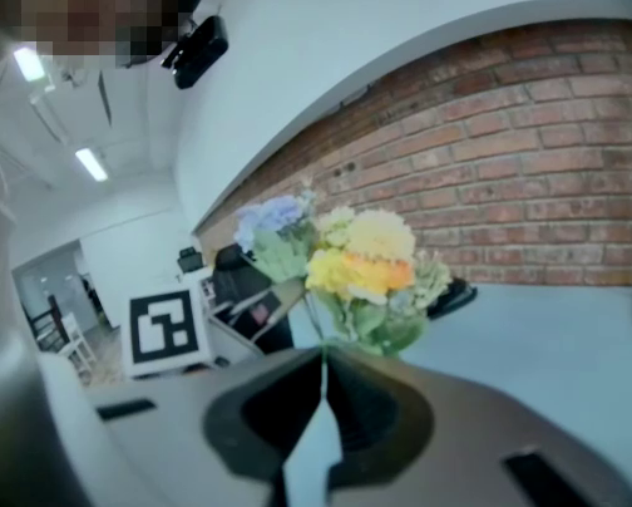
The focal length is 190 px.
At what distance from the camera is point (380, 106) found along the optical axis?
499 mm

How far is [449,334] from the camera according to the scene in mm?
336

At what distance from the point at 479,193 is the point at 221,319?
615 mm

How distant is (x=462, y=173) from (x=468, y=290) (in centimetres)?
32.3

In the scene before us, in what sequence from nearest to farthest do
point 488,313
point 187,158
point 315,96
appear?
point 488,313 < point 315,96 < point 187,158

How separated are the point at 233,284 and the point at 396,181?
3.832ft

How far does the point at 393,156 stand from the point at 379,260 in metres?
0.535

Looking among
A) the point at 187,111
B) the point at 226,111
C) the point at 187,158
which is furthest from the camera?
the point at 187,158

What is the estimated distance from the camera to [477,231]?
42.9cm

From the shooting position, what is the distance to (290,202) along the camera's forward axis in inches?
9.17

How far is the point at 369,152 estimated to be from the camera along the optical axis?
59.4cm

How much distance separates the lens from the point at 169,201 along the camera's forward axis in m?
3.652

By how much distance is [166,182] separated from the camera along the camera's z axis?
3588 millimetres

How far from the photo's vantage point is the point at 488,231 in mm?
405

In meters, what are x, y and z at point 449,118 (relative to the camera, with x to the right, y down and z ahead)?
(0.360, -0.369, 0.378)

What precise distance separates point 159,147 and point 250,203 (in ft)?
11.165

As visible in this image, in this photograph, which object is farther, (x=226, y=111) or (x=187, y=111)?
(x=187, y=111)

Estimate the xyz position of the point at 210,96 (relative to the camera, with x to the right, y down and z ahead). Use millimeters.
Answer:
(-841, -1231, 1112)

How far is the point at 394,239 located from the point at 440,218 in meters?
0.467

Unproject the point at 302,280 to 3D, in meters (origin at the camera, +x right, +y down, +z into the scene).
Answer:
(-0.016, 0.034, 0.232)

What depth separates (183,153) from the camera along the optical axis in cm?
231.7

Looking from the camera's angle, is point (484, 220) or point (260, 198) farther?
point (260, 198)

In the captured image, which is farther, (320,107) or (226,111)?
(226,111)
